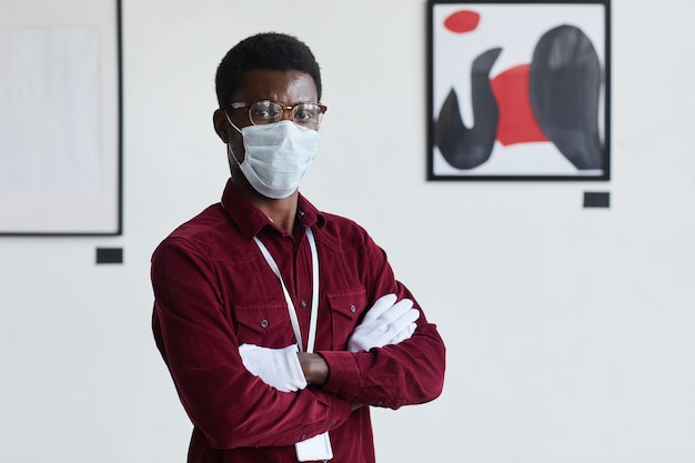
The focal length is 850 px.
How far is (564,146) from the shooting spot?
300 cm

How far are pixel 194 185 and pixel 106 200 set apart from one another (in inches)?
12.4

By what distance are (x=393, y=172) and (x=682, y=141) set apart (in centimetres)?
104

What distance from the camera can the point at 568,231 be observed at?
3.01 metres

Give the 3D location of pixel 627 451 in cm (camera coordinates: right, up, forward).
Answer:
(100, -79, 303)

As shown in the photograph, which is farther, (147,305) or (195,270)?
(147,305)

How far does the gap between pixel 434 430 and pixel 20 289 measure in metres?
1.55

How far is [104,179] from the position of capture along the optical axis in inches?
117

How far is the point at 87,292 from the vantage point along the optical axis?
298 cm

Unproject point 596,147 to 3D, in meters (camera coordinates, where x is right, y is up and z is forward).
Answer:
(0.88, 0.30, 3.00)

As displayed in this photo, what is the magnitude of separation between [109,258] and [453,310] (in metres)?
1.23

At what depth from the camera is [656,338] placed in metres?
3.03

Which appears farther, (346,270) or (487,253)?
(487,253)

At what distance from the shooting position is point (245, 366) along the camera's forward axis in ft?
4.18

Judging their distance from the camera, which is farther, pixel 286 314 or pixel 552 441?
pixel 552 441

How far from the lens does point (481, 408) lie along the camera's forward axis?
9.86 feet

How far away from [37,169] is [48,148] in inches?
3.3

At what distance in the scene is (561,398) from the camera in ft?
9.89

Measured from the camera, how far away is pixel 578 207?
3.01 meters

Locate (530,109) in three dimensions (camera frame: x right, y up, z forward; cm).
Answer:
(65, 43, 300)

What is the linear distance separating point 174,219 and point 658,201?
172cm
